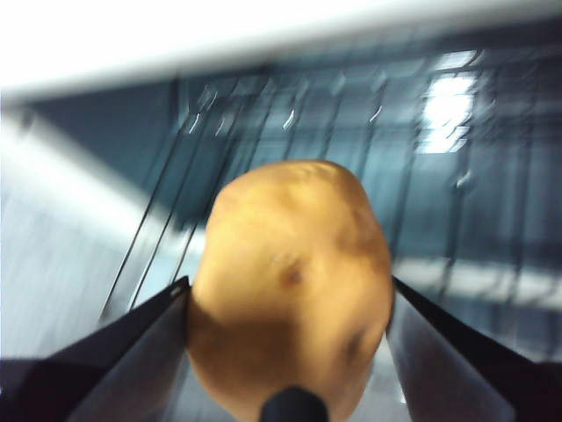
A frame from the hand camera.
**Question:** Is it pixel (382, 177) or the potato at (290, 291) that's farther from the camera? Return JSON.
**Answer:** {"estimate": "pixel (382, 177)"}

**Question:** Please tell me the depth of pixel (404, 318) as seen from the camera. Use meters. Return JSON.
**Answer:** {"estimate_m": 0.110}

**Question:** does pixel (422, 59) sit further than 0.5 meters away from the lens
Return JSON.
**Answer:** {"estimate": false}

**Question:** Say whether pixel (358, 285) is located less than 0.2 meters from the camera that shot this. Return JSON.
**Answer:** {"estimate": true}

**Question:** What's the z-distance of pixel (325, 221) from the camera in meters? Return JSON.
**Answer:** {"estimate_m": 0.103}

